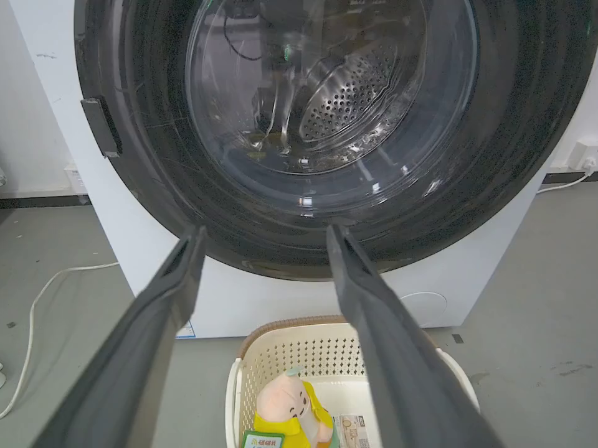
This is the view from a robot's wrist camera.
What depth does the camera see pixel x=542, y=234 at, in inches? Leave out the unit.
35.1
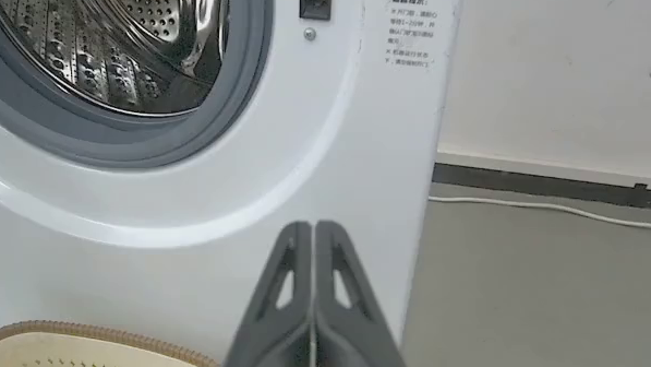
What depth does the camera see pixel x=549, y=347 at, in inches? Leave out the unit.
29.0
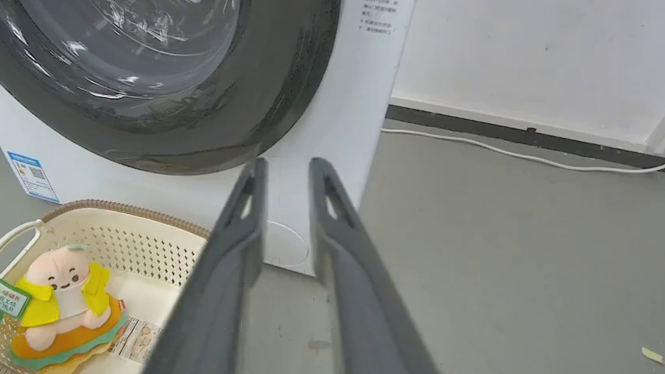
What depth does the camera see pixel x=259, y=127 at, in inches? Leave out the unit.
15.5
